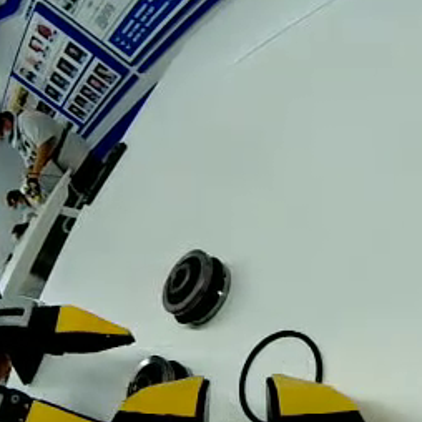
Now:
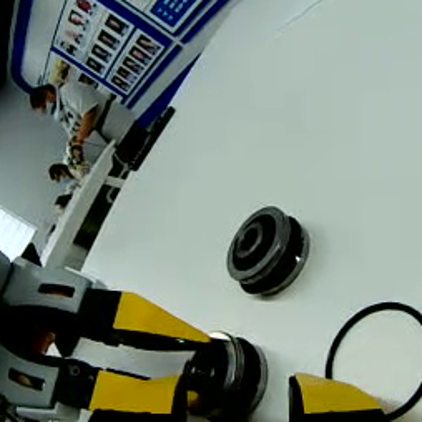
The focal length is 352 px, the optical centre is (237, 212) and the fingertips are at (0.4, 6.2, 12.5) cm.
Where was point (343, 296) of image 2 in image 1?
[253, 325]
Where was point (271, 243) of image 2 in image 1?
[196, 281]
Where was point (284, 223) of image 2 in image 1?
[208, 263]
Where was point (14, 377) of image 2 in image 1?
out of view
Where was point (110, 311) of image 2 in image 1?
[53, 322]
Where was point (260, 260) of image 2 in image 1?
[187, 295]
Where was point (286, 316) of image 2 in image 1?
[210, 342]
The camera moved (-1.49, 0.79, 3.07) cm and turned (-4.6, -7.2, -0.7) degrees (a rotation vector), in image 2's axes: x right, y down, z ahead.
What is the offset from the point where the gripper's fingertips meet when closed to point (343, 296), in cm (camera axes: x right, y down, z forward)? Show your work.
Same point in image 1: (253, 325)
Lens distortion: too large to triangulate
Estimated depth ≈ 13.6 cm
Right of the camera ≈ 4.3 cm
Down from the camera ≈ 3.4 cm
Offset = (right, down, depth) - fingertips = (4.3, 3.4, 13.6) - (0.4, 6.2, 12.5) = (3.9, -2.8, 1.1) cm
Between the fingers? no
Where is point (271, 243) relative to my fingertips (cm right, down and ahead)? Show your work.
Same point in image 1: (196, 281)
Lens distortion: small
With the camera's turn undone = (196, 281) rotated by (4.6, 7.2, 0.7) degrees = (240, 251)
Shift in x = 240 - 271 = -31 px
Pixels from centre = 240 - 237 = 3 px
Depth = (focal length × move right - pixels from centre × move ahead) / shift = (352 × (-1.49) - 3 × 3.07) / (-31) = (-524.48 - 9.21) / (-31) = -533.69 / (-31) = 17.2 cm
Right of the camera = (x - centre x) × depth / focal length = (271 - 237) × 17.2 / 352 = 1.7 cm
Down from the camera = (y - centre y) × depth / focal length = (243 - 212) × 17.2 / 352 = 1.5 cm
Offset = (right, down, depth) - fingertips = (1.7, 1.5, 17.2) - (0.4, 6.2, 12.5) = (1.3, -4.7, 4.7) cm
Between the fingers? no
